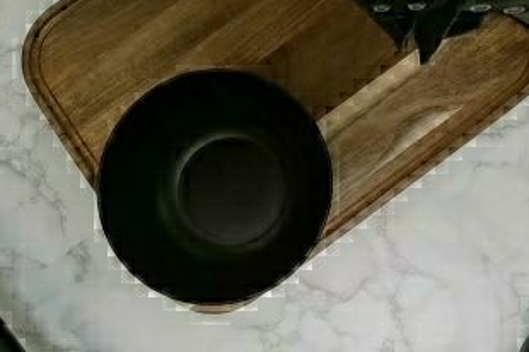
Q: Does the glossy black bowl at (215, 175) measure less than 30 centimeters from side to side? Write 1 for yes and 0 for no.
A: 1
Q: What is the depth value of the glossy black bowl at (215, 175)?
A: ~44.0 centimeters
